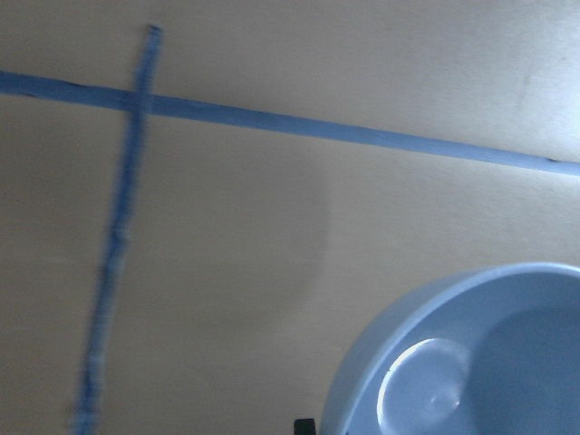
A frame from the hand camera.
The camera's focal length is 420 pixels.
(1) is the surface at column 484, row 32 more distant from the lens than the surface at column 187, row 420
Options: Yes | No
Solution: Yes
(2) how far away is the surface at column 373, row 96 from the camera in this shot
Options: 125 millimeters | 1020 millimeters | 507 millimeters | 252 millimeters
Solution: 252 millimeters
(3) how far apart the surface at column 328, row 75 and the surface at column 484, row 32
Options: 122 millimeters | 58 millimeters
Solution: 122 millimeters
(4) distance from camera to the surface at column 507, row 191?
Options: 160 millimeters | 587 millimeters | 83 millimeters | 306 millimeters
Solution: 306 millimeters
